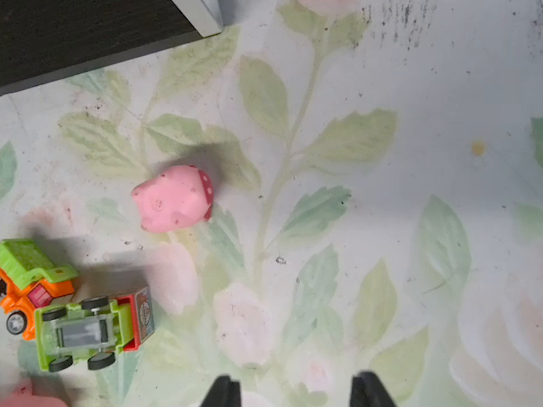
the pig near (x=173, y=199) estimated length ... 0.04 meters
